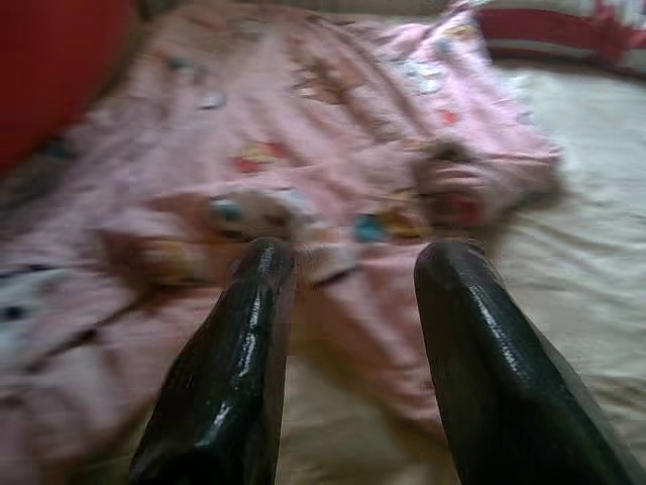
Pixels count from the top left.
Quick one: depth of the pink folds @ <333, 172>? Answer in centimetres. Tell me briefly. Around 55.5 cm.
Distance of the point at <270, 166> from the lens? Answer in centimetres. Tell me briefly. Estimated at 62.3 cm.
How much further away from here is the point at <322, 33> than the point at <71, 411>? Answer in centimetres. Tell me briefly. Something like 74.7 cm.
Which has the lower depth value, the point at <403, 54> or the point at <527, 139>? Answer in a sentence. The nearer one is the point at <527, 139>.
Range to the point at <539, 168>? Answer in centimetres. Answer in a sentence. The point at <539, 168> sits about 61.1 cm away.
Checking: how far is the point at <605, 29> from my camera right now? Answer in centimetres. Tell me briefly. Close to 93.8 cm.
Estimate the real-world distance between the pink folds @ <333, 172> and the point at <527, 139>. Answer in centimetres. Tell me briefly. Somewhere around 37.1 cm.
